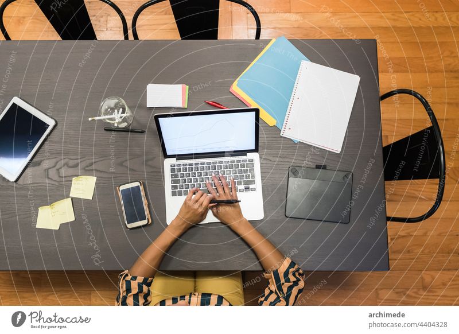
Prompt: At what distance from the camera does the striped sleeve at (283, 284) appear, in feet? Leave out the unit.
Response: 4.0

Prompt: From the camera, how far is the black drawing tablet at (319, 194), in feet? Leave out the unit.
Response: 4.2

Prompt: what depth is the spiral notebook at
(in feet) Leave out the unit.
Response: 4.4

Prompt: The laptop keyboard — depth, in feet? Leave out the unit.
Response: 4.2

